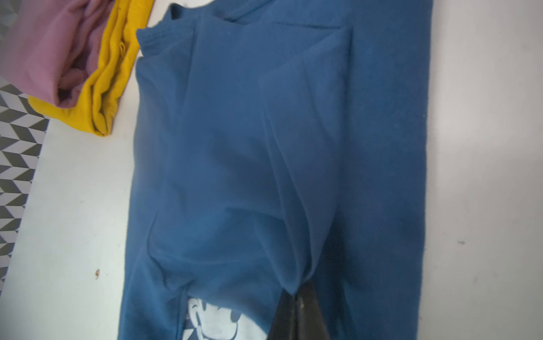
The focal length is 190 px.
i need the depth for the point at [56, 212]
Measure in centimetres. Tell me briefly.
The camera is 27.0 centimetres from the point at [56, 212].
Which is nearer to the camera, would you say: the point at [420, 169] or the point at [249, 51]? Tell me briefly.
The closer one is the point at [420, 169].
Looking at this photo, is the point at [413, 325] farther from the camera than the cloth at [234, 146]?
nope
